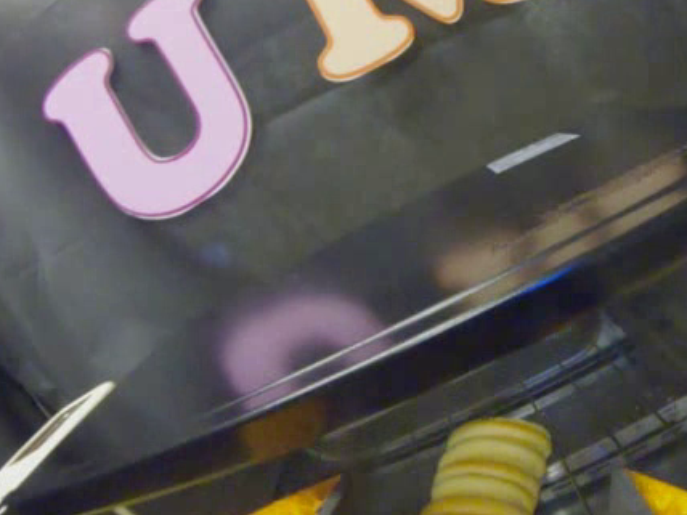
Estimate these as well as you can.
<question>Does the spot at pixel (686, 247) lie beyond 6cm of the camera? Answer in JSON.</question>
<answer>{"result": true}</answer>
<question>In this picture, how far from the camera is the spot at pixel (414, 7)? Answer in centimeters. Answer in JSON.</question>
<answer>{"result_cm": 53.5}</answer>
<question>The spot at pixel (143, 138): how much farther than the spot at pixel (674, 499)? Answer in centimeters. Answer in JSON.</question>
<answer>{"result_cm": 53.4}</answer>
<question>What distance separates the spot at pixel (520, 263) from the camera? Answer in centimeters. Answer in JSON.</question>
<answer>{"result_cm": 11.4}</answer>
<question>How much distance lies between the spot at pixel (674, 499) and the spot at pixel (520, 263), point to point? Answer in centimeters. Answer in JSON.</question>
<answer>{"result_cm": 8.0}</answer>
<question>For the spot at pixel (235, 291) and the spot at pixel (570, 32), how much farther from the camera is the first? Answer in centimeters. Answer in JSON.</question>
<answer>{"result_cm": 14.9}</answer>
